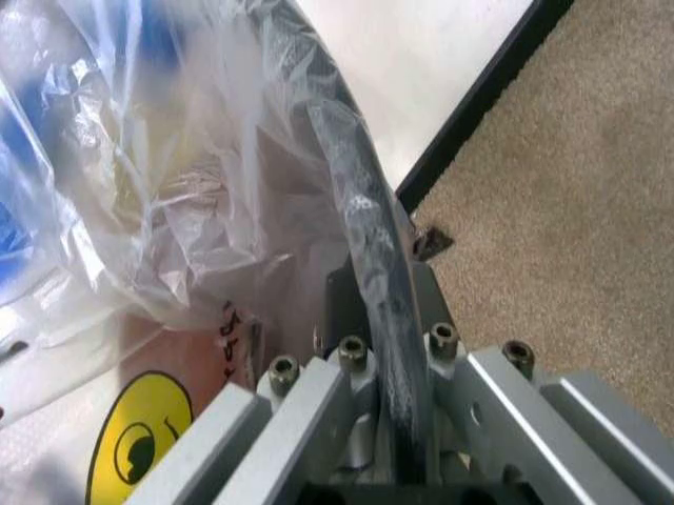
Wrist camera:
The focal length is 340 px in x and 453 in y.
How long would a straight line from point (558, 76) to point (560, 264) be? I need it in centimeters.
19.1 centimetres

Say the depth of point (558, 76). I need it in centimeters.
44.2 centimetres

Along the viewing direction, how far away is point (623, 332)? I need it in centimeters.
34.3 centimetres

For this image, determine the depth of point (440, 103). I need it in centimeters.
47.1 centimetres

